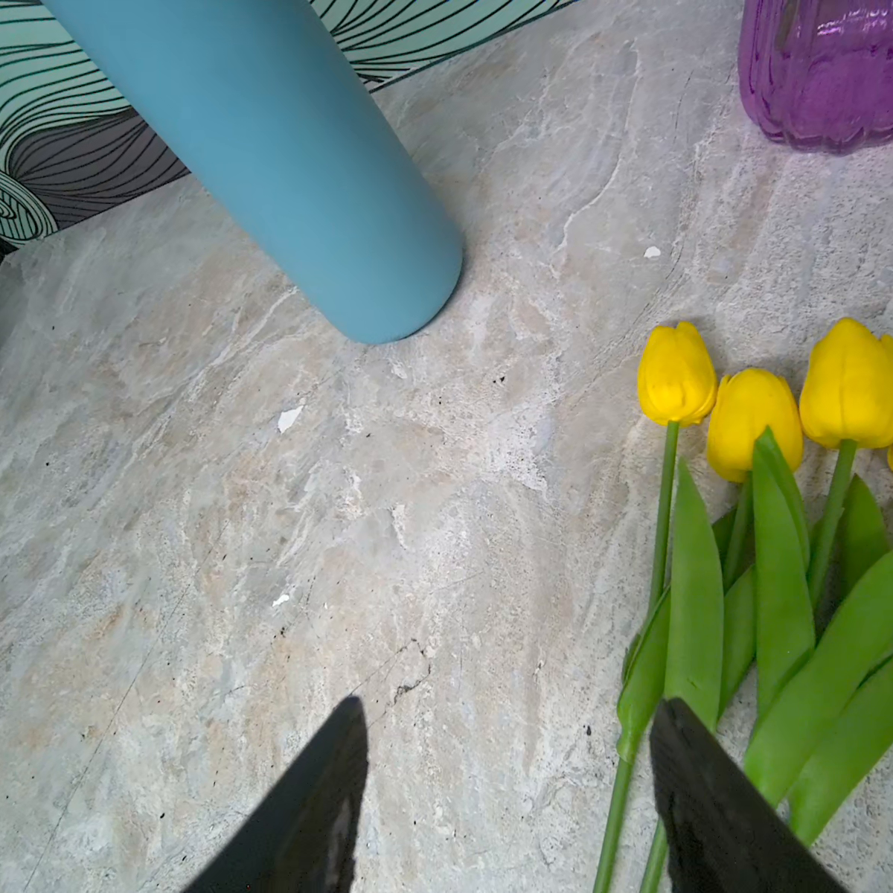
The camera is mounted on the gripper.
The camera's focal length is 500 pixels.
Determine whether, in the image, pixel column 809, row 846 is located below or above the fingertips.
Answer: Below.
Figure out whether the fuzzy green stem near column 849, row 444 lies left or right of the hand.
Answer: Right.
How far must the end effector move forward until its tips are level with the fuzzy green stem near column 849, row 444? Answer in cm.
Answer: 10.8 centimeters.
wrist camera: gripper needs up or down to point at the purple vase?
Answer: Up.
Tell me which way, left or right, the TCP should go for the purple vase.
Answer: Right.
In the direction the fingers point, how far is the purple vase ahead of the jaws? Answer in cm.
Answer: 21.1 centimeters.
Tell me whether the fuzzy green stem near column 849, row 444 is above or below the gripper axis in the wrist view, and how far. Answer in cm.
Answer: 0.2 centimeters up.
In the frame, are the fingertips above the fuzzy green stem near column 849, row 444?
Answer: No.
